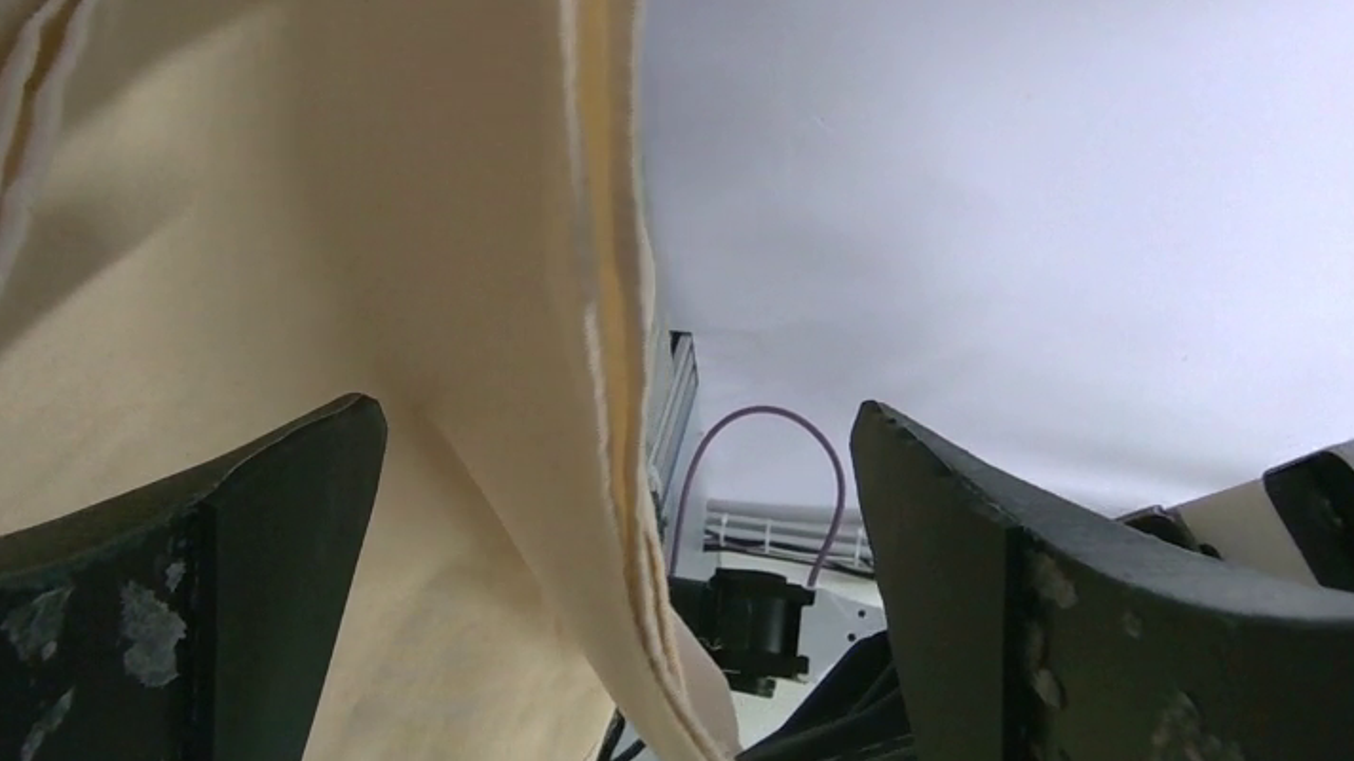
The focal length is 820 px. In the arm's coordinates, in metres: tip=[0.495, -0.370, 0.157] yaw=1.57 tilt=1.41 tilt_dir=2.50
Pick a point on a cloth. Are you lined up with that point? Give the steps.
Cloth: at (244, 177)
Where the gripper would land if lowered straight down: (127, 392)
Gap right in the image: about 0.028 m
Gap up in the image: about 0.053 m
Image right, in the arm's axes = (cos(yaw), sin(yaw)) = (cos(1.57), sin(1.57)) = (0.001, 1.000)
Image up, in the arm's axes = (-sin(yaw), cos(yaw)) = (-1.000, 0.001)
Move = gap right * image right + gap up * image up = 0.028 * (0.001, 1.000) + 0.053 * (-1.000, 0.001) = (-0.053, 0.028) m
Goal = tip + move = (0.495, -0.370) + (-0.053, 0.028) = (0.442, -0.342) m
Distance to move = sqrt((-0.053)^2 + 0.028^2) = 0.060 m
Lined up (within 0.02 m)? 0.060 >= 0.02, so no
